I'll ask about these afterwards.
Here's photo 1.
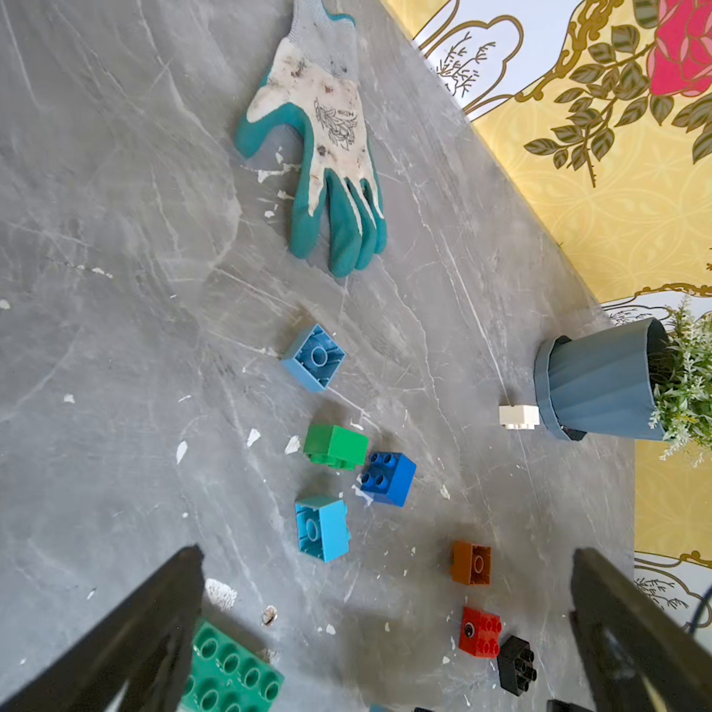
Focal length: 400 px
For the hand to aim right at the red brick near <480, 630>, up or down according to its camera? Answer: down
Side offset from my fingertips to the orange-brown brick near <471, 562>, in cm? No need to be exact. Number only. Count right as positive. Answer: +8
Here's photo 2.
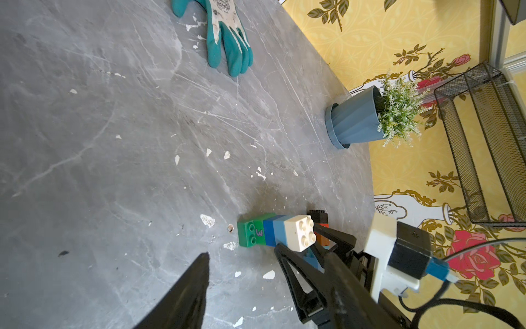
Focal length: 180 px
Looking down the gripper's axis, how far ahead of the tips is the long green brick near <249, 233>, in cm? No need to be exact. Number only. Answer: 12
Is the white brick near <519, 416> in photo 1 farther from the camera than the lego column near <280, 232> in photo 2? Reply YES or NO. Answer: YES.
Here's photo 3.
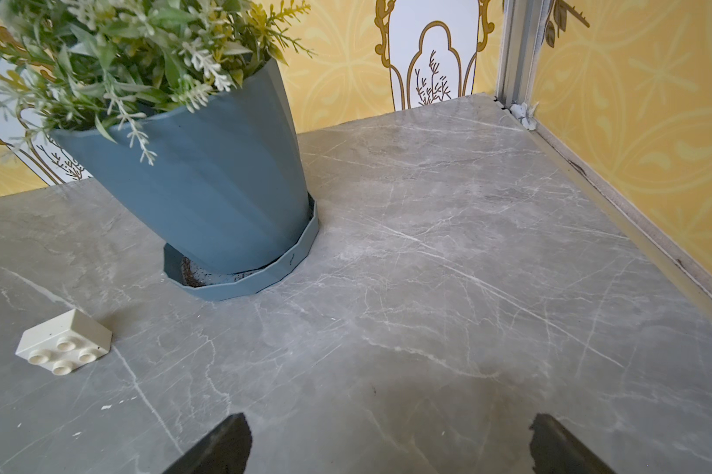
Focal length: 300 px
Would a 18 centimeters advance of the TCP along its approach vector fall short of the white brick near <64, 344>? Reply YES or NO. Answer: NO.
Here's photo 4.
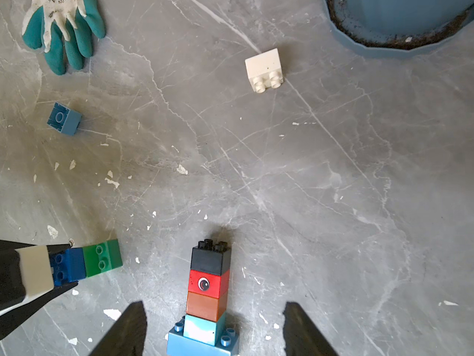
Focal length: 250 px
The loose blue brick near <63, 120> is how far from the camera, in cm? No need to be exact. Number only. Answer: 34
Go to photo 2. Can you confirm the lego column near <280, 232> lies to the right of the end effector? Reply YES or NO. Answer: YES.
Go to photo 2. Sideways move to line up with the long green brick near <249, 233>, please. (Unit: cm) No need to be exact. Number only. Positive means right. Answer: -2
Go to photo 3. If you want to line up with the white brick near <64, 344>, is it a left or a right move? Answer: left
